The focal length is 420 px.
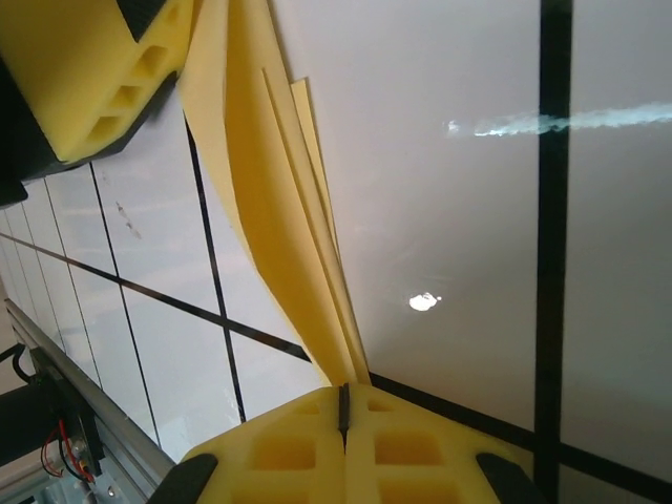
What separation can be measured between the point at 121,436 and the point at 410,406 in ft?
0.960

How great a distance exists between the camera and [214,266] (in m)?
0.133

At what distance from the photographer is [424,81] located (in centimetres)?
6.7

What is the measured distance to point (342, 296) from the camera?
0.093 m

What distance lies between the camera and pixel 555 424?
6.7 centimetres

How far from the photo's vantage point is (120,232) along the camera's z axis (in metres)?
0.188

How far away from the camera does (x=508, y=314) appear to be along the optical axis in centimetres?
6.8

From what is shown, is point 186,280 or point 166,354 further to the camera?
point 166,354

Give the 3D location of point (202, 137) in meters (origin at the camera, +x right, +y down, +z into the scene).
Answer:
(-0.037, -0.033, 0.114)

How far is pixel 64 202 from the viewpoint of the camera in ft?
0.794

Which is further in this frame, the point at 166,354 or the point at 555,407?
the point at 166,354

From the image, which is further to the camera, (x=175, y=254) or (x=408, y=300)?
(x=175, y=254)

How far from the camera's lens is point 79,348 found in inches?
12.69

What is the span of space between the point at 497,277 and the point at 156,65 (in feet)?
0.315

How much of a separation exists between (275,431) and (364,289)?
34 mm

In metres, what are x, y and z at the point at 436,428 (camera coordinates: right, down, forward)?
(0.017, 0.029, 0.070)

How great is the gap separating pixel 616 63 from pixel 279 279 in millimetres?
75

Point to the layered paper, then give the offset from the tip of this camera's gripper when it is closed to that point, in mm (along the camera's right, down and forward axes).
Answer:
[268, 200], offset (-18, -48, 4)
